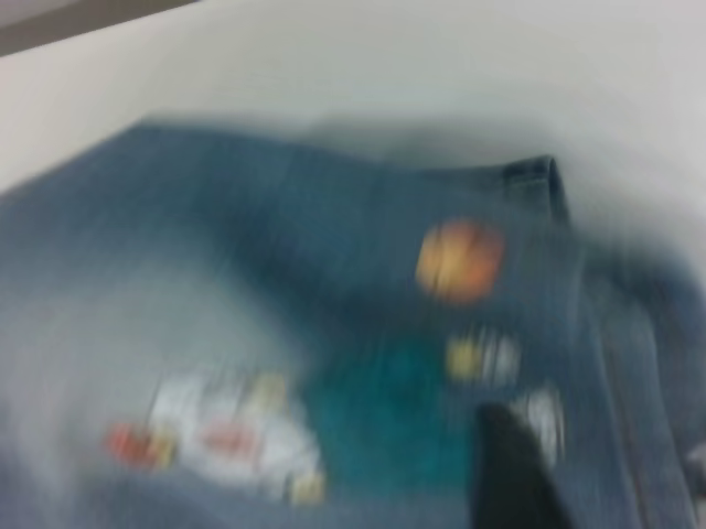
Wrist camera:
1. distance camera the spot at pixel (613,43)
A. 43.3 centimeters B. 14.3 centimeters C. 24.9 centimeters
C.
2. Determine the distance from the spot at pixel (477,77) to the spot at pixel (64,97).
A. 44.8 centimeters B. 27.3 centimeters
B.
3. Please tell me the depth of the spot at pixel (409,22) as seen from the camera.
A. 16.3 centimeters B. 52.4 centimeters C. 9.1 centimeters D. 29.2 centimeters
D.
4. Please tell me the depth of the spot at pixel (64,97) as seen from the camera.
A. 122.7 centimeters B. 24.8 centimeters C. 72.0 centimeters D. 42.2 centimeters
D.
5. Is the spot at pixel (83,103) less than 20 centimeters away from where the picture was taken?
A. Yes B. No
B.
